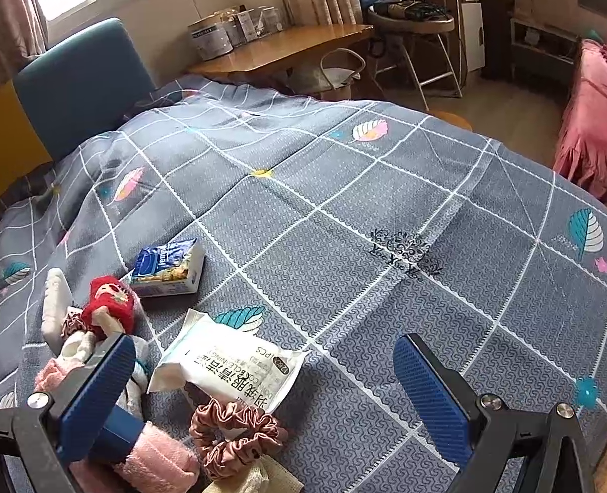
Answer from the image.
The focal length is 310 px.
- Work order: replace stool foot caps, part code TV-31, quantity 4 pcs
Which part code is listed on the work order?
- Part code TV-31
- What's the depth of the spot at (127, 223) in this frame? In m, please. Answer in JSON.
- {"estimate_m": 0.370}
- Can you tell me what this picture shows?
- A gripper's two blue-padded fingers reach over a grey patterned cover with a white packet, a small blue and yellow pack, a shiny scrunchie and some soft items on it, with a wooden table and a stool in the background.
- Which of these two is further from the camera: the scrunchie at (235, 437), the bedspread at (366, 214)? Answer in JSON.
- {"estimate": "bedspread"}
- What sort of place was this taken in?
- It looks like a room in a home, with a bed in the foreground.
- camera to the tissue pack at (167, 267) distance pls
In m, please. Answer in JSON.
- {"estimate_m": 0.282}
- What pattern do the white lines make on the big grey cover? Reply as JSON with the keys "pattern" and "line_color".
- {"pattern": "grid", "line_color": "white"}
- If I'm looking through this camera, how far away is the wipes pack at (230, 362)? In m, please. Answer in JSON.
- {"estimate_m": 0.193}
